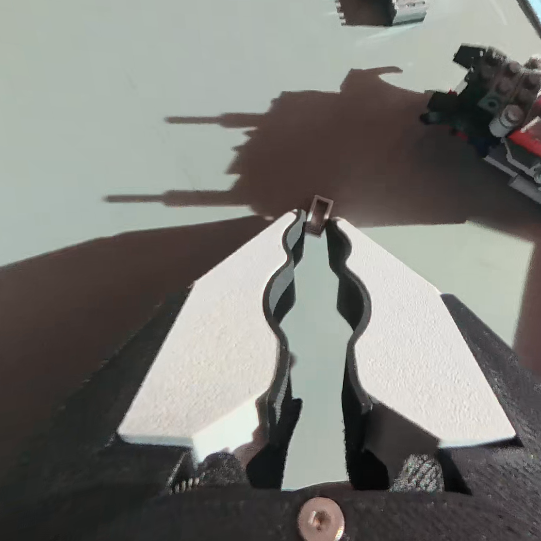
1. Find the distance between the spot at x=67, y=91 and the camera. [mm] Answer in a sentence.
In this image, the depth of the spot at x=67, y=91 is roughly 164 mm.
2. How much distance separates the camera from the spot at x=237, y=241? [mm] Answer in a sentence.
In camera coordinates, the spot at x=237, y=241 has a depth of 158 mm.
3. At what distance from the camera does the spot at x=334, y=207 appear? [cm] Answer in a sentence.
The distance between the lens and the spot at x=334, y=207 is 15.9 cm.
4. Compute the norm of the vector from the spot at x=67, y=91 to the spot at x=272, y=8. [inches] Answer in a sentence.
The real-world distance between the spot at x=67, y=91 and the spot at x=272, y=8 is approximately 3.6 in.
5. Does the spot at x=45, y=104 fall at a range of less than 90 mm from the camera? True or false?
False
